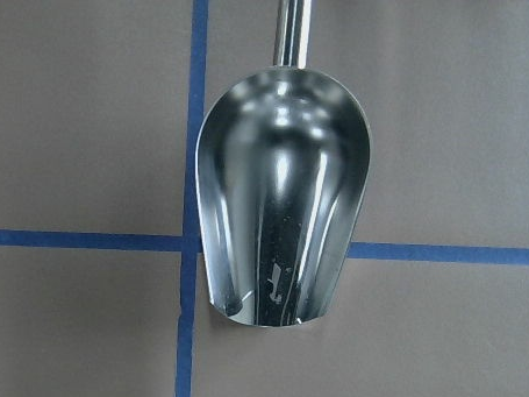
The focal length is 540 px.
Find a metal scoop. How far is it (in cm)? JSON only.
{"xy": [280, 211], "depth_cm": 30.7}
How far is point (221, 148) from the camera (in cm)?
30.3
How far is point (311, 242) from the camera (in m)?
0.309
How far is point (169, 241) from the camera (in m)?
0.343
